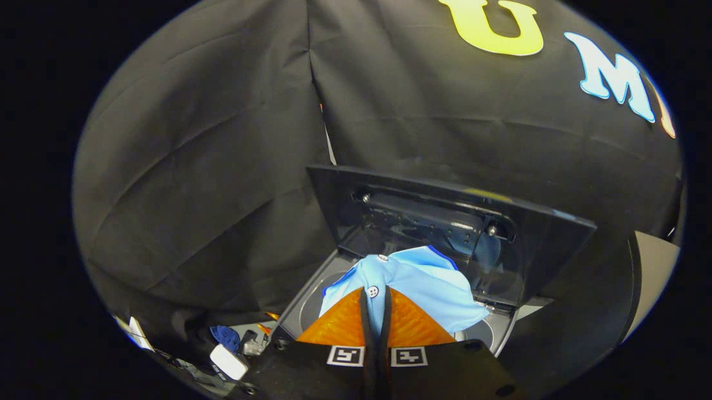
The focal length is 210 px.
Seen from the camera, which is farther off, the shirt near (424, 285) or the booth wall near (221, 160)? The booth wall.
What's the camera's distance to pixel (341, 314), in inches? 3.9 inches.
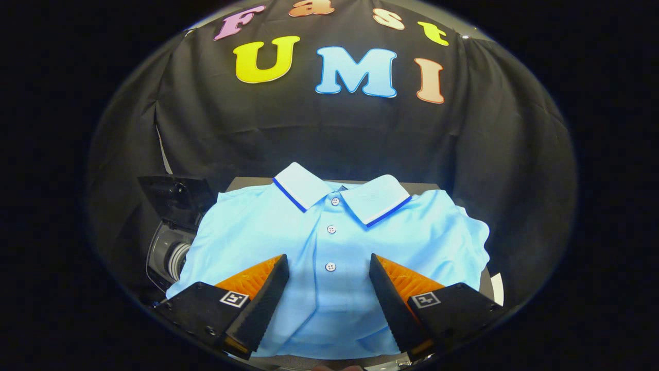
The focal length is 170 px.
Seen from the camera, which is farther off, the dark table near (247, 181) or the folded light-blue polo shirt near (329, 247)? The dark table.
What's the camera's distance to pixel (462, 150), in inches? 26.3 inches.
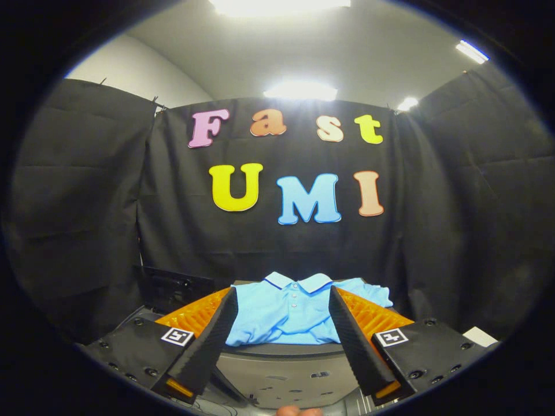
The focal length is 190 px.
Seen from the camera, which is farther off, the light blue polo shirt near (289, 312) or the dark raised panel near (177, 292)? The dark raised panel.
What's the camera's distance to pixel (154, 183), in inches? 39.5 inches.
